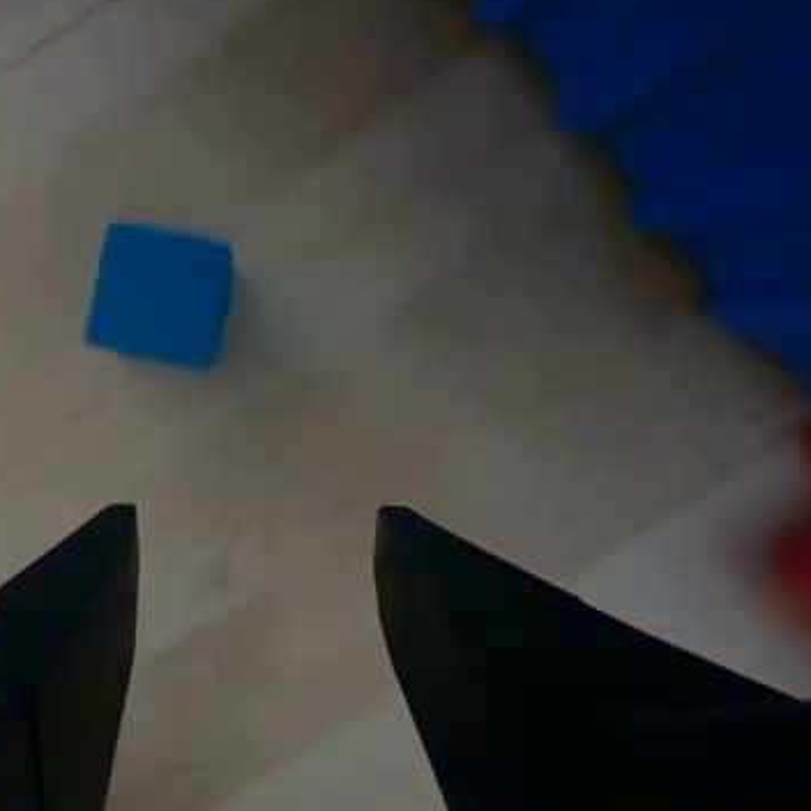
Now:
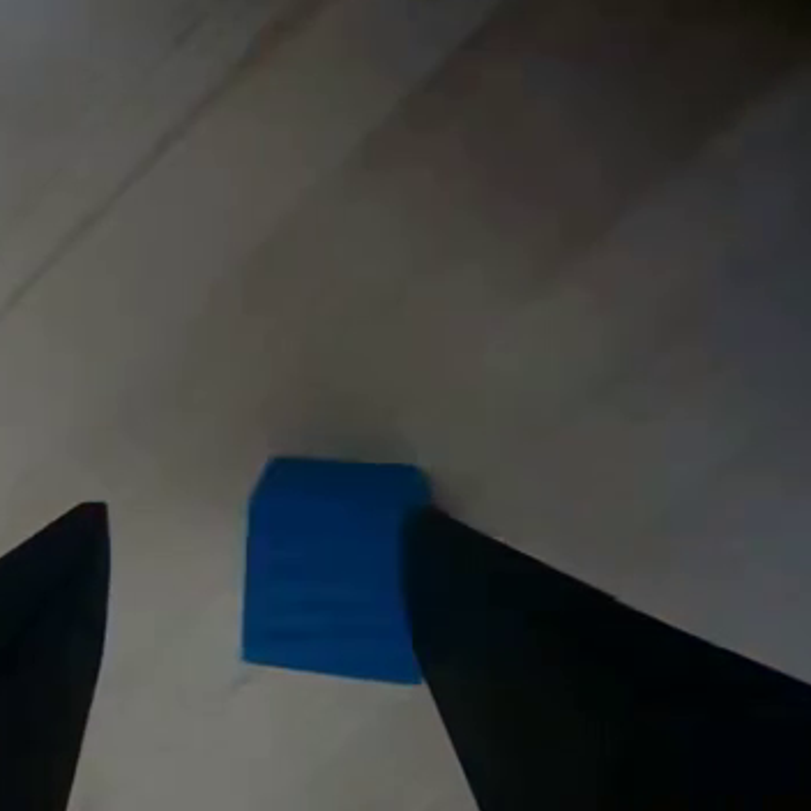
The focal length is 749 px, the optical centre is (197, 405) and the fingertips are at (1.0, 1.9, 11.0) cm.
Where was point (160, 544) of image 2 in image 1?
[28, 277]
